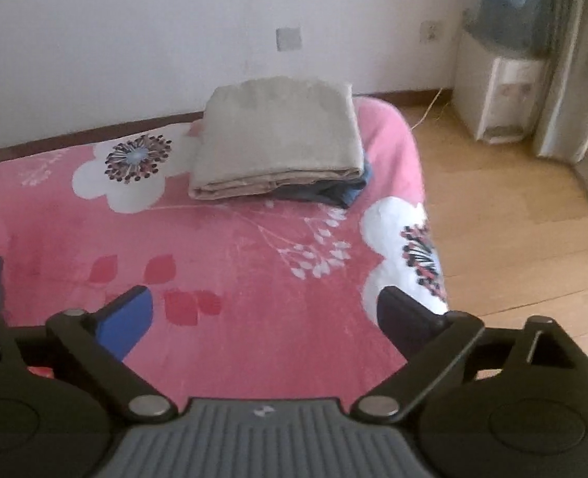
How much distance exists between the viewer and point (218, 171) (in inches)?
19.60

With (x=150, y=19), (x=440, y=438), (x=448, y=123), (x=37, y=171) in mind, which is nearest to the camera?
(x=440, y=438)

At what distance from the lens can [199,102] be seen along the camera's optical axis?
4.529 feet

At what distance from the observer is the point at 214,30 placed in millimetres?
1151

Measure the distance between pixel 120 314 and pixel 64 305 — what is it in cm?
42.3

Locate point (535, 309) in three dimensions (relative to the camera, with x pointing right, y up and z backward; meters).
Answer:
(0.690, -0.214, -0.939)

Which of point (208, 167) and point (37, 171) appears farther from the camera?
point (37, 171)

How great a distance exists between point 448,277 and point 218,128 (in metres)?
0.78

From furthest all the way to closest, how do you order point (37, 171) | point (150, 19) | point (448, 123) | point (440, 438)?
point (448, 123)
point (150, 19)
point (37, 171)
point (440, 438)

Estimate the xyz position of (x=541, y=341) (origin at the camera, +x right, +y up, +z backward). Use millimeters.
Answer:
(64, -27, -83)

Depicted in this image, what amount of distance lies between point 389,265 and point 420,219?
8.8 cm

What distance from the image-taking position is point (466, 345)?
8.0 centimetres

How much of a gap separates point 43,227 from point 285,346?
43.3cm

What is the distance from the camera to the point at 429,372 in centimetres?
7.2

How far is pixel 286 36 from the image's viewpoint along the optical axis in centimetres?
119.4

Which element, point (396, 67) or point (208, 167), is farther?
point (396, 67)

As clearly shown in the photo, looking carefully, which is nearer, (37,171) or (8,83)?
(37,171)

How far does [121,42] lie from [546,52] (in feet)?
4.83

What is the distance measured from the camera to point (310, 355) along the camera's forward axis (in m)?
0.39

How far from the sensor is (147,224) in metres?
0.52

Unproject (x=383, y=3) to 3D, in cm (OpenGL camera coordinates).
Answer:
(31.7, 77.4, -110.0)

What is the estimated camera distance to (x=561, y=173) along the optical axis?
120.3 cm

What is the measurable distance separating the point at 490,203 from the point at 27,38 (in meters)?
1.75
